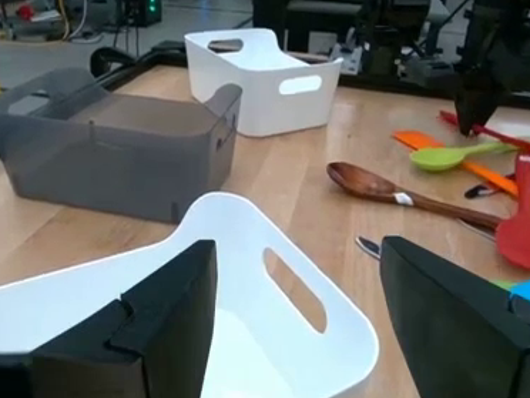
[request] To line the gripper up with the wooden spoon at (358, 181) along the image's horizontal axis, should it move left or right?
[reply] right
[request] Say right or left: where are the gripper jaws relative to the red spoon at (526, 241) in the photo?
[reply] left
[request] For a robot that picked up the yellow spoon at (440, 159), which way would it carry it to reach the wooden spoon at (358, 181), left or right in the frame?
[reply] left
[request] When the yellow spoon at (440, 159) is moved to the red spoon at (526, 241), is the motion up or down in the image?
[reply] down
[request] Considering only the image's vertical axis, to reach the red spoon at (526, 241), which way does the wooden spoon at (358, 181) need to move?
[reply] down
